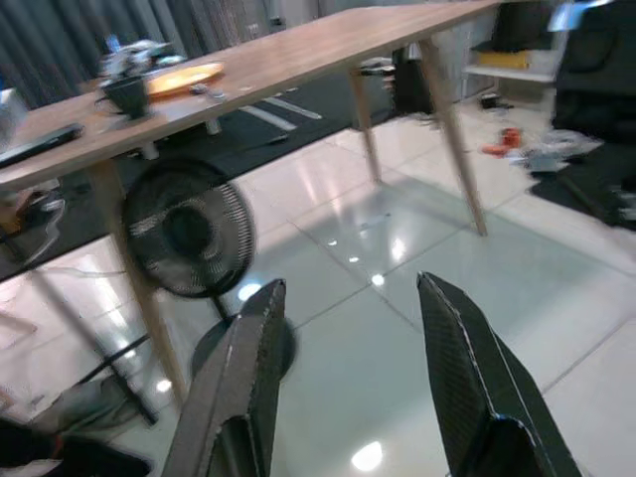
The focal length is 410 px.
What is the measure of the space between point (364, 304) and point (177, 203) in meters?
0.55

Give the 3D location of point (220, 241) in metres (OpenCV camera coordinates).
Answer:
(-0.212, 0.012, 0.831)

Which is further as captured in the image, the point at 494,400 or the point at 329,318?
the point at 329,318

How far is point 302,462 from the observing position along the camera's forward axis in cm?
78.6

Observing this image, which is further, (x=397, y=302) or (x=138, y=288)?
(x=397, y=302)

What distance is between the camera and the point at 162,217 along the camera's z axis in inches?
30.64

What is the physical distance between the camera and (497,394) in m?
0.07

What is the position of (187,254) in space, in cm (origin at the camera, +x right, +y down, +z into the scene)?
(-26.8, 3.7, 79.5)

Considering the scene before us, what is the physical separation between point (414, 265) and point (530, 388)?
111.9 centimetres

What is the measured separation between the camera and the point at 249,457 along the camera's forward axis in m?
0.07

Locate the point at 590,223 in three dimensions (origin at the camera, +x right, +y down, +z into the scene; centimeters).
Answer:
(78.0, -3.8, 116.2)

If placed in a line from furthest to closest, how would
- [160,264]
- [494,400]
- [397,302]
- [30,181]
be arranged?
1. [397,302]
2. [160,264]
3. [30,181]
4. [494,400]

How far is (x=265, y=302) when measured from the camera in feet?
0.31

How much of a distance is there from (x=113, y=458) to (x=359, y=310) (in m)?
0.64

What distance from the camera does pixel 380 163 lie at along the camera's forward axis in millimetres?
1725

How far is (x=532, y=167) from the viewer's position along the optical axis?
4.577 feet

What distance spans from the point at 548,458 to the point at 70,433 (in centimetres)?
112.8

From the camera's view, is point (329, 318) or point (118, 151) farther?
point (329, 318)

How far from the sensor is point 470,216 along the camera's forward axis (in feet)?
4.26

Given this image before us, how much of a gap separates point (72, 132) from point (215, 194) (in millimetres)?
269

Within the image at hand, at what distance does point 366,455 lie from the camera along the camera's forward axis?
769 millimetres

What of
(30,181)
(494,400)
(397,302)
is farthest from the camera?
(397,302)

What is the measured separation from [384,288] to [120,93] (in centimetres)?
77.8
